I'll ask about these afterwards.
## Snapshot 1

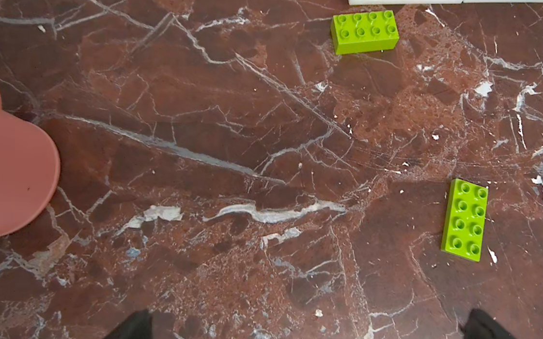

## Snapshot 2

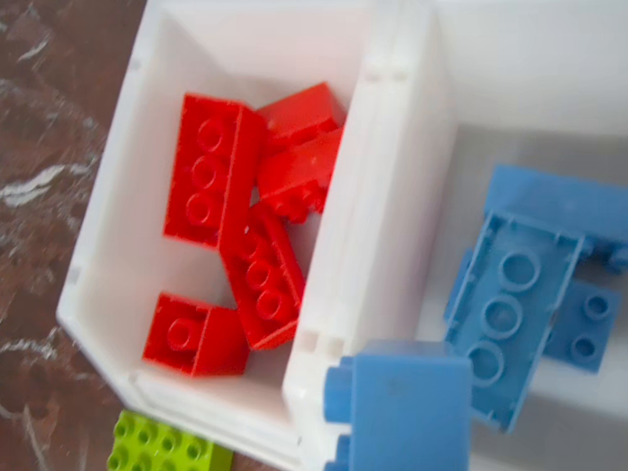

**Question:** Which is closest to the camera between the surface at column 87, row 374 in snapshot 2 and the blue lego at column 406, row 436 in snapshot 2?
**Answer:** The blue lego at column 406, row 436 in snapshot 2

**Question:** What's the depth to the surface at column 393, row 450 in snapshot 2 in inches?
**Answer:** 2.5 inches

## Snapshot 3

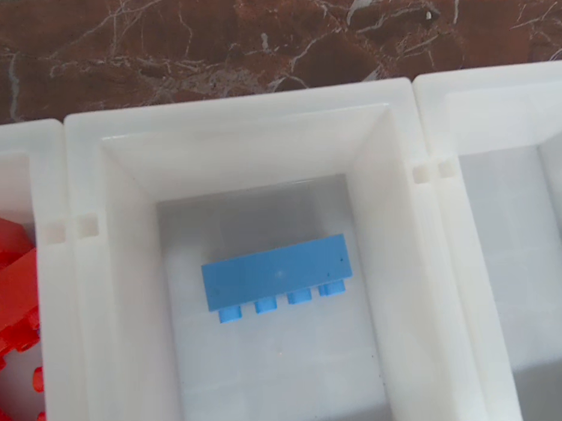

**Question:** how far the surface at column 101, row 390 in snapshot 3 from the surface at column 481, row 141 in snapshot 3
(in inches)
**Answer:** 7.8 inches

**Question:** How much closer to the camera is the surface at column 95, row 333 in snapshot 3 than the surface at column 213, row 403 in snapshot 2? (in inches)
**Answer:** 2.5 inches

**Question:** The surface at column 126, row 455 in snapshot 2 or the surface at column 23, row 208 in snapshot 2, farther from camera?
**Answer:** The surface at column 23, row 208 in snapshot 2

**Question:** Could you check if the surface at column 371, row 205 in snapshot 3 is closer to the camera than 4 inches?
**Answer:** No

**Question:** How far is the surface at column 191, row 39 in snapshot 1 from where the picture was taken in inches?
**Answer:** 13.2 inches

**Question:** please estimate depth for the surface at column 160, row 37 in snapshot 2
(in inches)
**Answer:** 8.3 inches

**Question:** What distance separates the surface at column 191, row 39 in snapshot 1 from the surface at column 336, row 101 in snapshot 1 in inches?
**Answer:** 6.3 inches

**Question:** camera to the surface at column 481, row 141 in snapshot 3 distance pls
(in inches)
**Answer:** 8.1 inches

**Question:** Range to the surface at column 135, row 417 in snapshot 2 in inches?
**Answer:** 9.4 inches

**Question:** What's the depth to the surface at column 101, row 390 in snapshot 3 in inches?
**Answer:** 4.8 inches

